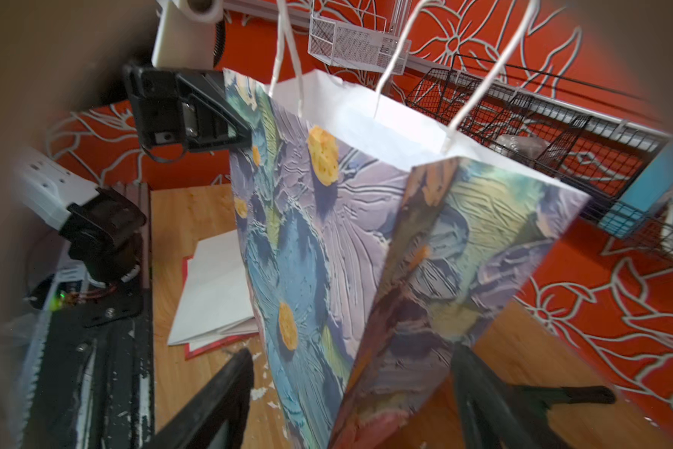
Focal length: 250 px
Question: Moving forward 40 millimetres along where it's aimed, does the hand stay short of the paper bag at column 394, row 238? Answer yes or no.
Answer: no

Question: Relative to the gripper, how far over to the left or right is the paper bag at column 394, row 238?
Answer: Should be 1.5 centimetres right.

